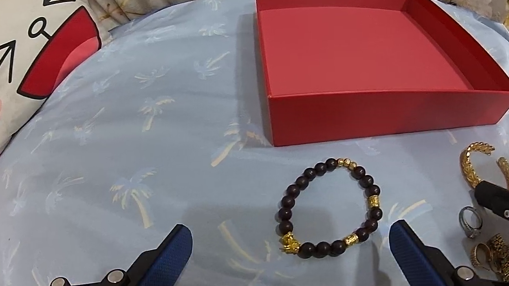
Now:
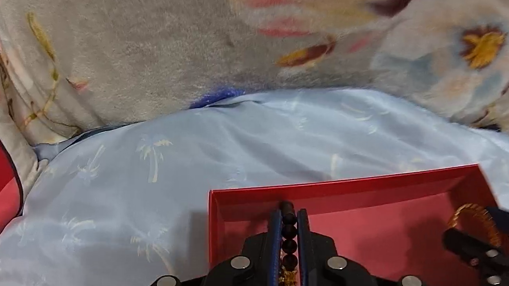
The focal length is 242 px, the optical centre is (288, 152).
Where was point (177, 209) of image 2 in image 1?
[230, 17]
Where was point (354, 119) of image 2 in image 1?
out of view
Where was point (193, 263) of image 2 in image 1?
[240, 31]
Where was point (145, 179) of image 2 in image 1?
[209, 10]
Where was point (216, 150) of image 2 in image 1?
out of view
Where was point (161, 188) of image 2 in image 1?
[220, 12]
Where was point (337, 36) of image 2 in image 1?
out of view
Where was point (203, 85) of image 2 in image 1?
out of view
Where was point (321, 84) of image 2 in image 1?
out of view
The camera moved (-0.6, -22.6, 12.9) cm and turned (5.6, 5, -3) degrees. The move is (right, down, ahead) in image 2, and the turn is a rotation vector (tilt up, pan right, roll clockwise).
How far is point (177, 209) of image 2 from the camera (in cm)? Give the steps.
Same point in image 1: (230, 17)
Lens distortion: too large to triangulate
Depth ≈ 19.4 cm
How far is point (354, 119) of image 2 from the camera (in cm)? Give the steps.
Same point in image 1: out of view, so can't triangulate
Depth ≈ 23.3 cm
